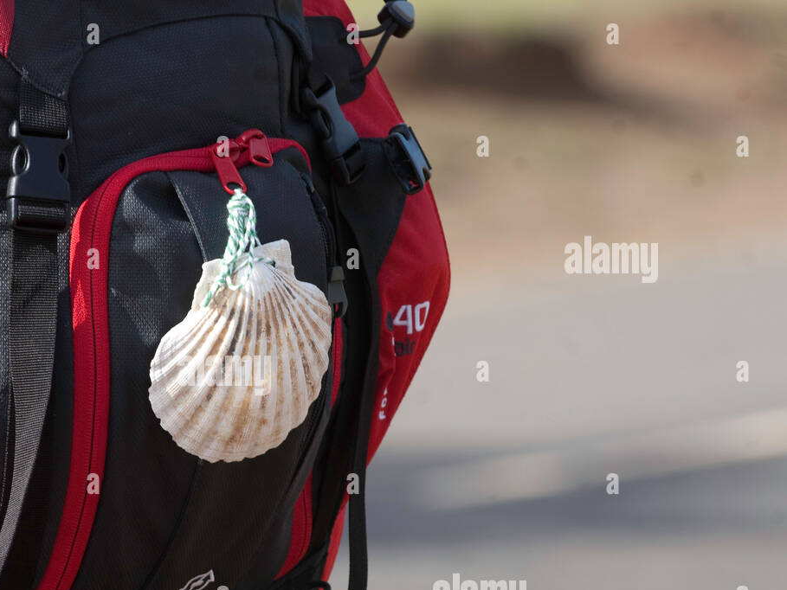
Give the depth of the scallop shell relative to the camera. Report lengths in mm. -> I'd say 1124mm.
Ignore everything else; how wide is the scallop shell in mm? -> Around 87mm across.
From end to end, how long is the green and white braided cord near (238, 246) in mm? -> Maybe 65mm.
Would the black plastic side-release buckle near (39, 181) go between two walls 20mm apart? (yes/no) -> No
What is the real-world size of the scallop shell at its longest in mm? -> 129mm end to end.
If you measured the black plastic side-release buckle near (39, 181) with a tape, what would you get along its longest side in mm? -> 52mm, roughly.
